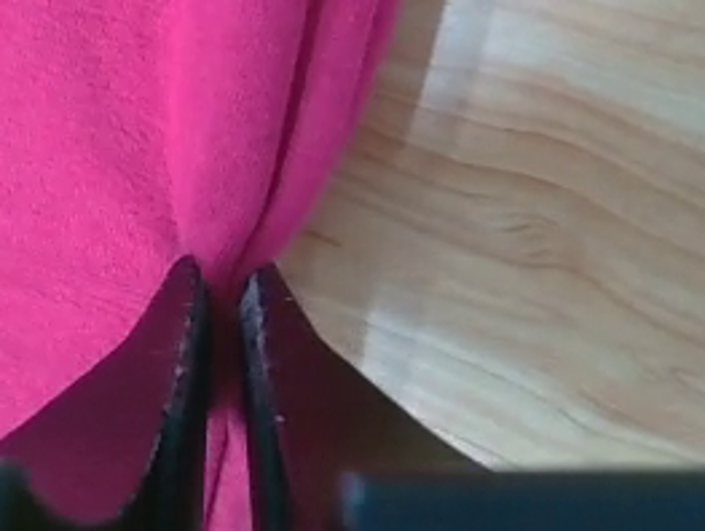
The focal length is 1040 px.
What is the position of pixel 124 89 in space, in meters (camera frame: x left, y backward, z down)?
(0.033, -0.147, -0.026)

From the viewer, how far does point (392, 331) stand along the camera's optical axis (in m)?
0.155

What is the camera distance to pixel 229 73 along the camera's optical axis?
0.436 feet

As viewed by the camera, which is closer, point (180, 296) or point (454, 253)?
point (180, 296)

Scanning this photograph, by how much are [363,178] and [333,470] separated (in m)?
0.072

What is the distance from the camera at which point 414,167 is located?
0.143 m

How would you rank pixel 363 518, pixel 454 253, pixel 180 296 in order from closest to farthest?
pixel 363 518, pixel 180 296, pixel 454 253

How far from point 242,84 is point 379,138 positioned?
0.070ft

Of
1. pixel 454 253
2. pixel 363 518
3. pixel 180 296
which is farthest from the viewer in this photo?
pixel 454 253

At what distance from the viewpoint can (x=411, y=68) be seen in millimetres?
137

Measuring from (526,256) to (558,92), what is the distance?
0.023 m

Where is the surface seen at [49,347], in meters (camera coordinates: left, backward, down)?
(0.051, -0.172, 0.014)

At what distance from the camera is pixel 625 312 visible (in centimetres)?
14.2

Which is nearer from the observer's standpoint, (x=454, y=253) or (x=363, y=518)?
(x=363, y=518)

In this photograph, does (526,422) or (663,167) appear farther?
(526,422)

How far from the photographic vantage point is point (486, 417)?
15.6 cm

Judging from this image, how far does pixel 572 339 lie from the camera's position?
0.147m

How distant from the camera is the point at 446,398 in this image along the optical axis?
15.7 centimetres

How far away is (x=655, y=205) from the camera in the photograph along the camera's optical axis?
135 mm

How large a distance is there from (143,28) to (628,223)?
0.231 feet

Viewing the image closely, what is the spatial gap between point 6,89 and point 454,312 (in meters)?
0.075

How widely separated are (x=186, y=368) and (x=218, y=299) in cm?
4.0

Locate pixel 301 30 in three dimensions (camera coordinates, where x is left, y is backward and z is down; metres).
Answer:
(0.006, -0.130, -0.030)
